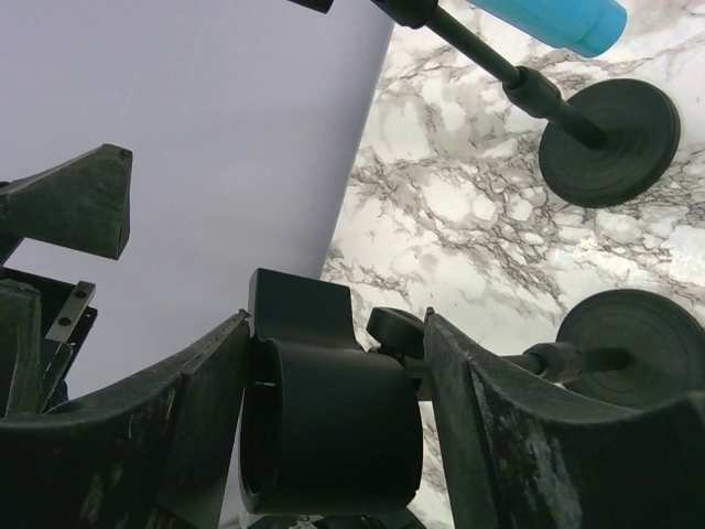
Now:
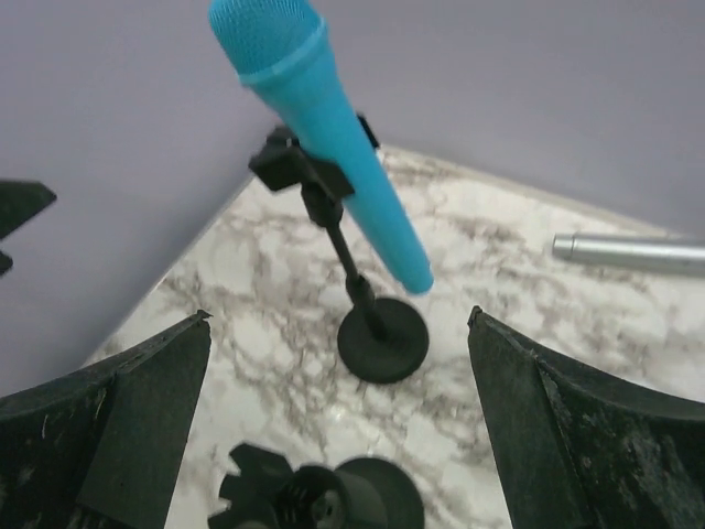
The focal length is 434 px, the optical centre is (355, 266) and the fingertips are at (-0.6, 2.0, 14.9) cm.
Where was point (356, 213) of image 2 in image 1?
out of view
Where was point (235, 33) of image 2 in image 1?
out of view
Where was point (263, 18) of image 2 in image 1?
out of view
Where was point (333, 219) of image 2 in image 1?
[423, 9]
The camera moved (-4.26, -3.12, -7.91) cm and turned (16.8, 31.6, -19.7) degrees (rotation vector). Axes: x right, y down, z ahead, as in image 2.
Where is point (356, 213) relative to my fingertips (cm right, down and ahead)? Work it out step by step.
Same point in image 1: out of view, so can't triangulate
Depth ≈ 27.1 cm
Right of the camera = (x − centre x) × depth / focal length = (356 − 355) × 27.1 / 434 = 0.1 cm
Down from the camera = (y − centre y) × depth / focal length = (213 − 266) × 27.1 / 434 = -3.3 cm
From the fingertips = (right, down, depth) − fingertips = (0.1, -3.3, 27.1) − (-0.6, 2.0, 14.9) = (0.7, -5.3, 12.2) cm
If I closed now, would that point be between the fingertips? no
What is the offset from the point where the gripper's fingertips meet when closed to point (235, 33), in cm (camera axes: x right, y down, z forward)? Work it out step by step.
Same point in image 1: out of view, so can't triangulate
Depth ≈ 18.5 cm
Right of the camera ≈ -5.2 cm
Down from the camera ≈ -10.1 cm
From the fingertips = (right, down, depth) − fingertips = (-5.2, -10.1, 18.5) − (-0.6, 2.0, 14.9) = (-4.6, -12.1, 3.6) cm
If I closed now, would that point be between the fingertips? no
